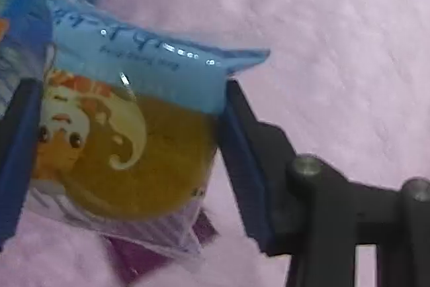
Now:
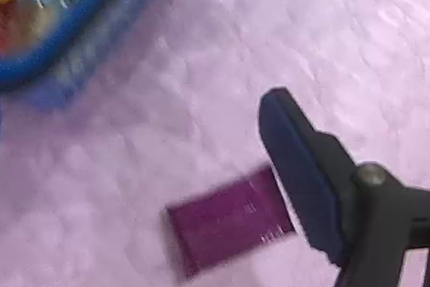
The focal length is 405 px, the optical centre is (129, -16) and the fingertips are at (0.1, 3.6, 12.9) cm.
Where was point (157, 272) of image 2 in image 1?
[104, 279]
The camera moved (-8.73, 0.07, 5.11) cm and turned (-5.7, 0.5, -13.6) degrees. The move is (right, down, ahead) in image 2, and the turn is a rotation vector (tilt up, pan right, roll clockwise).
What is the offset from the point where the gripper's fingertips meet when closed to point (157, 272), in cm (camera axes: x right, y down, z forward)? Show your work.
Match in image 1: (104, 279)
Lens distortion: too large to triangulate
Depth ~ 21.0 cm
Right of the camera ~ 1.8 cm
Down from the camera ~ 18.3 cm
Offset = (right, down, depth) - fingertips = (1.8, 18.3, 21.0) - (0.1, 3.6, 12.9) = (1.7, 14.7, 8.1) cm
Is that point where the fingertips would close? no
